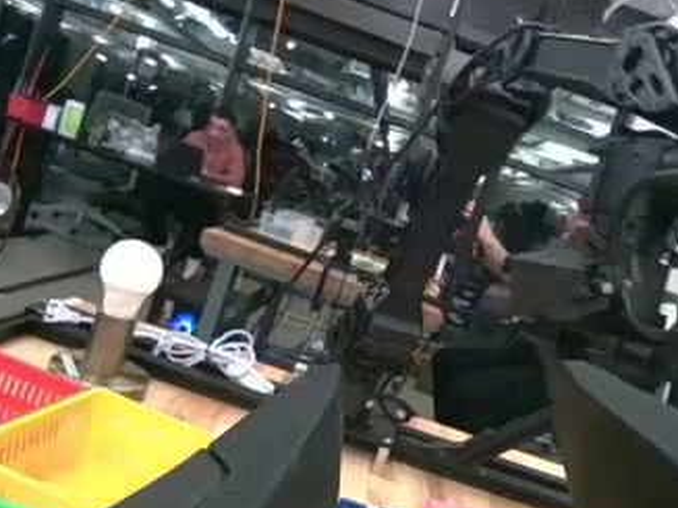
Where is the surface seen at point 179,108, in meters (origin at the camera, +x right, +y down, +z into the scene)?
(-0.959, -0.878, 4.216)

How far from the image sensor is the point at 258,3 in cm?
426.1

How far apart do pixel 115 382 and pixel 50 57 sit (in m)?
4.12

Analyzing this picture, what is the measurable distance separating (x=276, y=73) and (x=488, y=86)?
150.01 inches

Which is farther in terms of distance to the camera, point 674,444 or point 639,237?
point 639,237

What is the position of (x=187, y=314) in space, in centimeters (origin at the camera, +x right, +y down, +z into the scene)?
(-60.0, 24.4, 275.0)

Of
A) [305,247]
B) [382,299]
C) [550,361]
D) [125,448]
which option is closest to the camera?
[550,361]

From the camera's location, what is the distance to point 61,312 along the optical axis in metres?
0.79

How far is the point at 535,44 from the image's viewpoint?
0.54m

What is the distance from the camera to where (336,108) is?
166.94 inches

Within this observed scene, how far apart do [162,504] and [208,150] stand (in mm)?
3998

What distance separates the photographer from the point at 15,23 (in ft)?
14.10

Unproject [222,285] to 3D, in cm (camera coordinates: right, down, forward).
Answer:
(-37.0, 10.3, 221.6)

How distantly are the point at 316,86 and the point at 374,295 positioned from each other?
369.6cm

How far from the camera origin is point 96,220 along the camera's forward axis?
4.39m

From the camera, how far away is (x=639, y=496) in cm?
7.5

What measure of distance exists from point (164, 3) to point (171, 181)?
1173 millimetres

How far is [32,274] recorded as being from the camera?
398.3cm

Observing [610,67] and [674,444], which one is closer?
[674,444]

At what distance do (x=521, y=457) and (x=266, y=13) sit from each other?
12.815ft

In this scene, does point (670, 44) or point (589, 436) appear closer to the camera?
point (589, 436)

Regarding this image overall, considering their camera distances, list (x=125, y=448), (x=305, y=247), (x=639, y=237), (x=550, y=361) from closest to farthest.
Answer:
(x=639, y=237)
(x=550, y=361)
(x=125, y=448)
(x=305, y=247)

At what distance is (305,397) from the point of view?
90 mm
